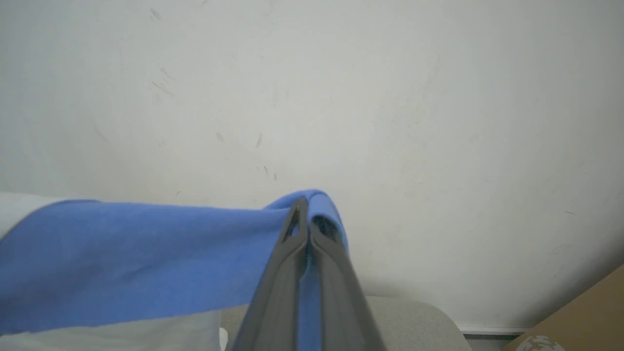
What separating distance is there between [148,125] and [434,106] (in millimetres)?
451

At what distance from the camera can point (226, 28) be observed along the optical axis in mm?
312

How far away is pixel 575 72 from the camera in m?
0.342

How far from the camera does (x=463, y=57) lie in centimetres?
33.3

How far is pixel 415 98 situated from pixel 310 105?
16.0 centimetres

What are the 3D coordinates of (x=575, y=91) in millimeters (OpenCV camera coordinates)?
(419, -133, 358)

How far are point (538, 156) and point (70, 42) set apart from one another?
0.771 m

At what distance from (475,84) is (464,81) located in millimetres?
19

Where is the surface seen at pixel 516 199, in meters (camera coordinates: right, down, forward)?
(0.419, 0.049, 0.481)

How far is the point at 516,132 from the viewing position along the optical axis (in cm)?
39.8

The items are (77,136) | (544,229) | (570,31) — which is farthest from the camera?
(544,229)

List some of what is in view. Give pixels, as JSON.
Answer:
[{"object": "blue cloth", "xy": [121, 254]}]

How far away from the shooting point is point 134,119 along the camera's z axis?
372mm

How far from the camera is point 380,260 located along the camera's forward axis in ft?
1.863

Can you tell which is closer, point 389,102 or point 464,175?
point 389,102

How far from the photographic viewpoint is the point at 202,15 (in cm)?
30.5

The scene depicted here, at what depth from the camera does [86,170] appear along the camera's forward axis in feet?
1.386

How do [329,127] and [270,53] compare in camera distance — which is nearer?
[270,53]
